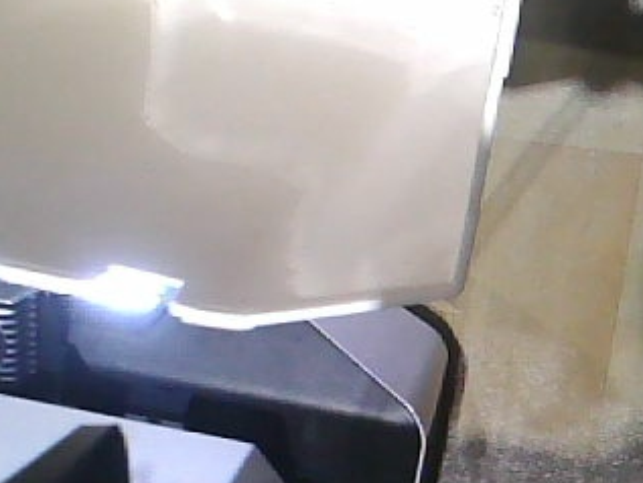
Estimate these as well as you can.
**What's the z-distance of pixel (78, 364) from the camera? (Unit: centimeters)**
Somewhere near 64.3 cm.

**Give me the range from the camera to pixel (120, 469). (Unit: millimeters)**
The depth is 118 mm.

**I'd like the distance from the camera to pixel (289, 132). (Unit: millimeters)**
I'd estimate 374 mm.

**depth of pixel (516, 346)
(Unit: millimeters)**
810 mm.

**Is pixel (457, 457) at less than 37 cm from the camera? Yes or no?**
No.

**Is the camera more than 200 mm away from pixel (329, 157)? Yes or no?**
Yes.

